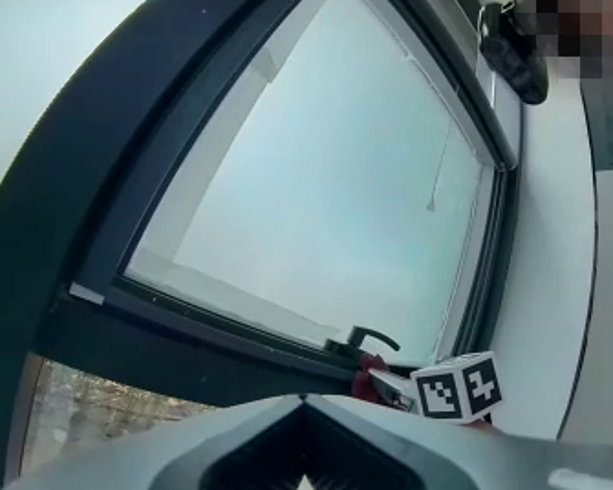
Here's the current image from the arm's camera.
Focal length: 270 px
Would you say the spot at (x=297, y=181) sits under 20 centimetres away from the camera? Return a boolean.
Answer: false
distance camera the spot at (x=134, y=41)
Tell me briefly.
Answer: Its depth is about 20 centimetres.
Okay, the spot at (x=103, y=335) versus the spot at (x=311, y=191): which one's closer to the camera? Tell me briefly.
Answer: The spot at (x=103, y=335) sits closer.
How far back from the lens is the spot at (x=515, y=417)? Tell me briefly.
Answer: Estimated at 55 centimetres.
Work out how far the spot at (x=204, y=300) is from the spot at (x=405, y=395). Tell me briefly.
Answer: Approximately 30 centimetres.
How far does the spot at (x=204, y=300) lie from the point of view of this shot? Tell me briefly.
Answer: Looks like 36 centimetres.
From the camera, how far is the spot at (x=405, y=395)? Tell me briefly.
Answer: 32 centimetres.
